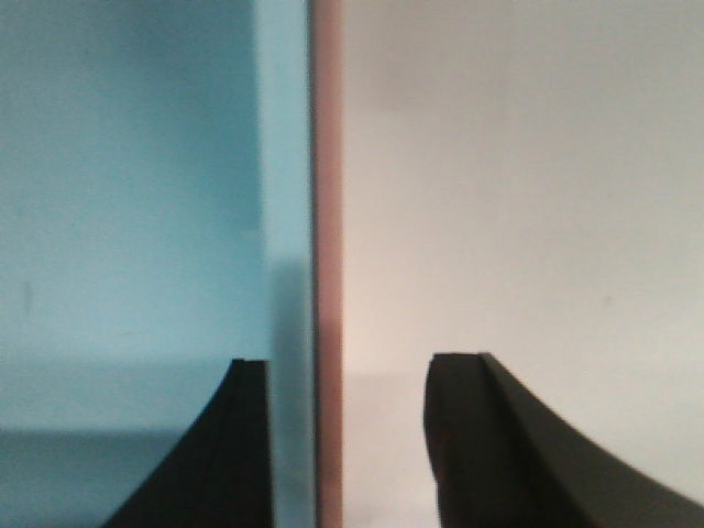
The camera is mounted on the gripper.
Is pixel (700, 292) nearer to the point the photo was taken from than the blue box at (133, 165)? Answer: No
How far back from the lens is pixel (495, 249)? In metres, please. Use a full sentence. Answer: Pixel (495, 249) lies at roughly 0.21 metres from the camera.
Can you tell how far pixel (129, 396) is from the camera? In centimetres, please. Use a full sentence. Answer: The camera sees pixel (129, 396) at a depth of 19 centimetres.
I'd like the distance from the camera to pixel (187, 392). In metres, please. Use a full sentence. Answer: The estimated depth of pixel (187, 392) from the camera is 0.19 metres.
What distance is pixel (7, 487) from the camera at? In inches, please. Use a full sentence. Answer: From the viewpoint of this photo, pixel (7, 487) is 8 inches away.
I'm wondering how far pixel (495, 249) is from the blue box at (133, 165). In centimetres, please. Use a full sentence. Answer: Measured point to point, the blue box at (133, 165) and pixel (495, 249) are 13 centimetres apart.
